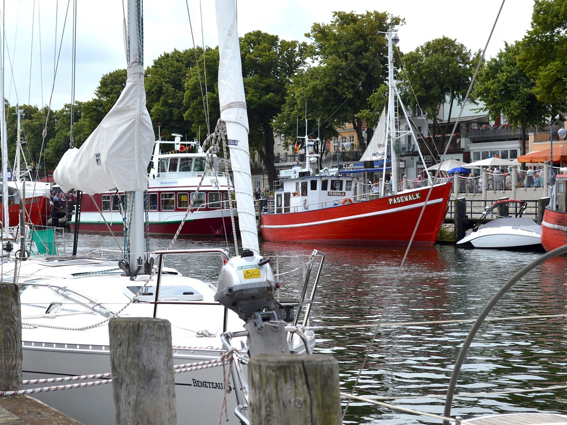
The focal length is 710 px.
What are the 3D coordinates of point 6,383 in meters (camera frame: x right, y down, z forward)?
(-2.18, 1.35, 5.49)

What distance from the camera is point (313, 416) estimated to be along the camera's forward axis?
2848mm

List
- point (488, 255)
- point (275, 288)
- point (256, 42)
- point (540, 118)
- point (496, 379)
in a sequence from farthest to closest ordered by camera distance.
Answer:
point (256, 42) → point (540, 118) → point (488, 255) → point (496, 379) → point (275, 288)

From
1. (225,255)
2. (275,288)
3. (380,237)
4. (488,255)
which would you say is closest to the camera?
(275,288)

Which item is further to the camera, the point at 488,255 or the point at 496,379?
the point at 488,255

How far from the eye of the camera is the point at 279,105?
52.0 meters

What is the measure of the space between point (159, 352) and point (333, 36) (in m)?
45.9

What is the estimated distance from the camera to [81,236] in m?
43.0

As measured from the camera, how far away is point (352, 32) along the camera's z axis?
47.2 meters

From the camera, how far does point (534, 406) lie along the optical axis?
8.13 m

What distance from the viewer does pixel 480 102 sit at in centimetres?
5852

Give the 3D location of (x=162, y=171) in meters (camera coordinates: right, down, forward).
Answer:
(-7.01, -2.38, 40.69)

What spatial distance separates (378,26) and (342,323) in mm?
38191

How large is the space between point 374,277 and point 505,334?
7.88 meters

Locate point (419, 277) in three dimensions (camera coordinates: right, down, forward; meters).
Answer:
(3.71, 1.78, 19.38)

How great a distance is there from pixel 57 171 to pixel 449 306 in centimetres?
831

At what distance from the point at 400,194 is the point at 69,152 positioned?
807 inches

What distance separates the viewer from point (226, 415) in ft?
18.8

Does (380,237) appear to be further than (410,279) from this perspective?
Yes

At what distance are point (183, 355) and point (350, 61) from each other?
141 ft

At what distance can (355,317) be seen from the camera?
43.7 feet

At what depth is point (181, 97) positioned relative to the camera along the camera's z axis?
54846mm

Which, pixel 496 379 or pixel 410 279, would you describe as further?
pixel 410 279
